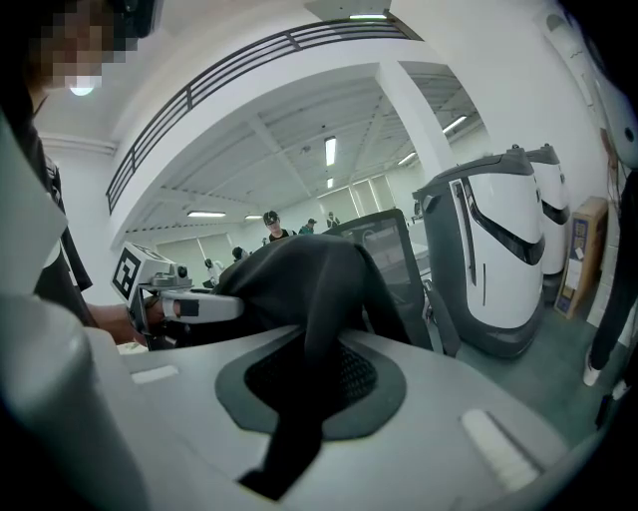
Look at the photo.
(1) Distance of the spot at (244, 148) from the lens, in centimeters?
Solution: 204
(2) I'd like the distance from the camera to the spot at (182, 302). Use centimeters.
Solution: 12
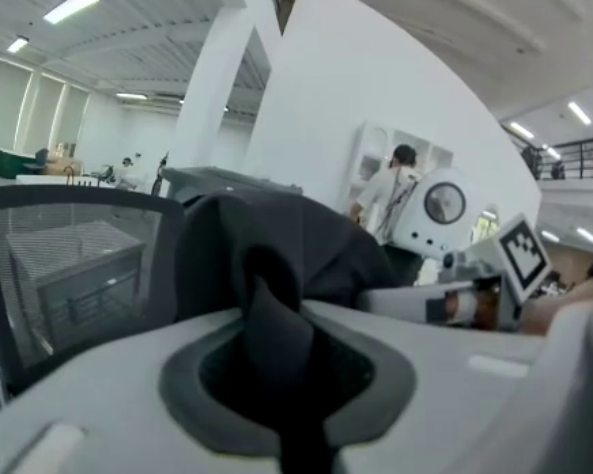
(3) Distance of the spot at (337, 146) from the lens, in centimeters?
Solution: 214
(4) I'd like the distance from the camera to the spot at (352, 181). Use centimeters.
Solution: 203
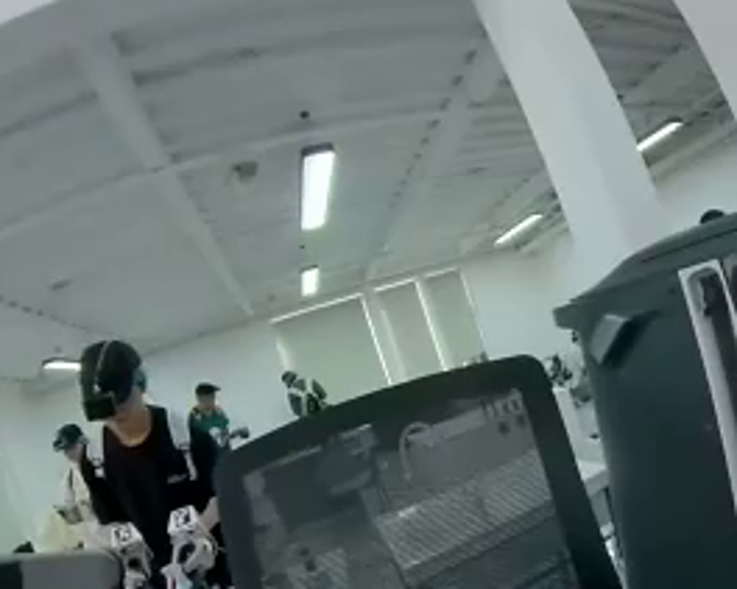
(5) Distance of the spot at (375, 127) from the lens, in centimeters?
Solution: 293
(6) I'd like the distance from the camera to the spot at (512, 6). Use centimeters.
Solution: 145
